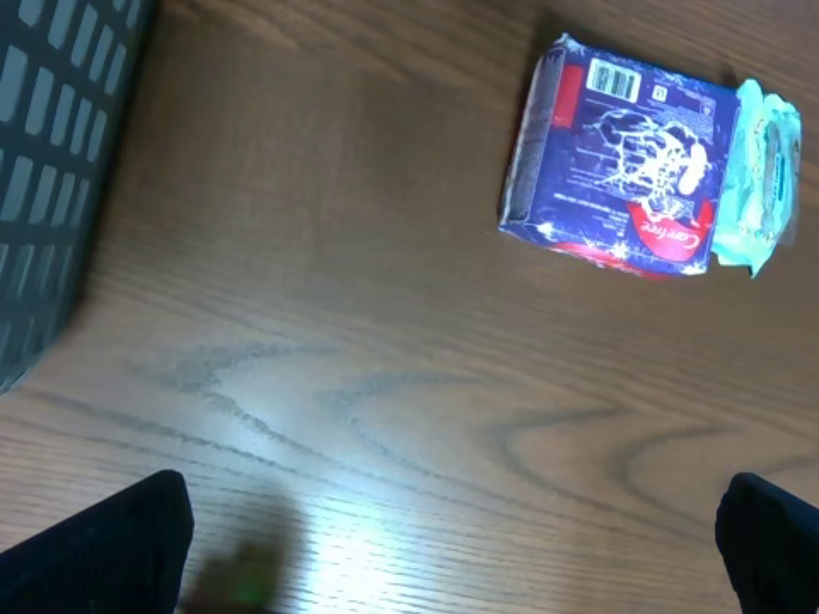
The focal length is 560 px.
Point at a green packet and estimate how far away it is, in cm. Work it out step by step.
Pixel: (758, 203)
Opposite edges: (748, 266), (777, 96)
Size in the image = √((777 - 748)² + (266 - 96)²) = 172 px
Physical size ≈ 11.7 cm
Distance from the camera = focal length × physical size / size in the image = 560 × 11.7 / 172 = 38.1 cm
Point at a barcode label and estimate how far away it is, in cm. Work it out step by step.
Pixel: (613, 79)
Opposite edges: (590, 73), (639, 87)
Size in the image = √((639 - 590)² + (87 - 73)²) = 51 px
Physical size ≈ 3.1 cm
Distance from the camera = focal length × physical size / size in the image = 560 × 3.1 / 51 = 34.0 cm
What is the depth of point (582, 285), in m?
0.394
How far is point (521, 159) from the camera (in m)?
0.354
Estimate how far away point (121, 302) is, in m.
0.341
